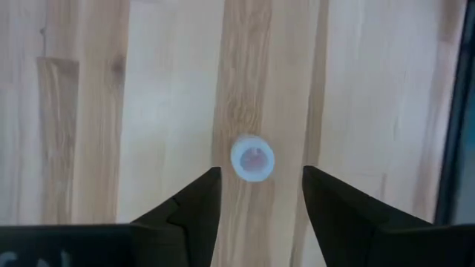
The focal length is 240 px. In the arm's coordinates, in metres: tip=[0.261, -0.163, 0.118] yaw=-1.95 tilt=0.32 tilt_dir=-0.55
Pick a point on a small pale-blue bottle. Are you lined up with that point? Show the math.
Small pale-blue bottle: pixel (252, 157)
Going straight down, the gripper lands at: (247, 156)
Gap right in the image: about 0.004 m
Gap up in the image: about -0.002 m
Image right, in the arm's axes = (cos(yaw), sin(yaw)) = (cos(-1.95), sin(-1.95)) = (-0.370, -0.929)
Image up, in the arm's axes = (-sin(yaw), cos(yaw)) = (0.929, -0.370)
Move = gap right * image right + gap up * image up = 0.004 * (-0.370, -0.929) + (-0.002) * (0.929, -0.370) = (-0.003, -0.003) m
New position = tip + move = (0.261, -0.163) + (-0.003, -0.003) = (0.258, -0.166) m
Distance to move = sqrt((-0.003)^2 + (-0.003)^2) = 0.004 m
Lined up (within 0.02 m)? 0.004 < 0.02, so yes
